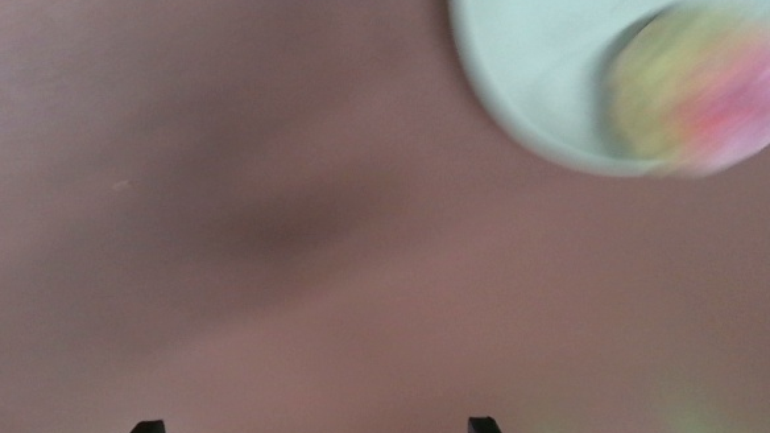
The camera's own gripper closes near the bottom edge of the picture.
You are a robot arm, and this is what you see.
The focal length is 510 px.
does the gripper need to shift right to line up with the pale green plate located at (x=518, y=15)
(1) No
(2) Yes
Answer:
2
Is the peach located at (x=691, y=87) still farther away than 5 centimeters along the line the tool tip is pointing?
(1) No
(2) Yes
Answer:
2
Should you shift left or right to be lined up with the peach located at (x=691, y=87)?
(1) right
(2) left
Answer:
1
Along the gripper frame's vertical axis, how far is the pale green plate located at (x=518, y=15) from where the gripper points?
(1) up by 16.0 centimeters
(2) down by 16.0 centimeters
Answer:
1
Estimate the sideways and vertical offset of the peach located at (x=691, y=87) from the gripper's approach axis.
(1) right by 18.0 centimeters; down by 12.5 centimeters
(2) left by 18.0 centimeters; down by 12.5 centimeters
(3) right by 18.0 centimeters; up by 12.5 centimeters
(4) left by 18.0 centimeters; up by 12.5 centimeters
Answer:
3
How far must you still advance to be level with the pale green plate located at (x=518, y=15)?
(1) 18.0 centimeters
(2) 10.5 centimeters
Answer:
2
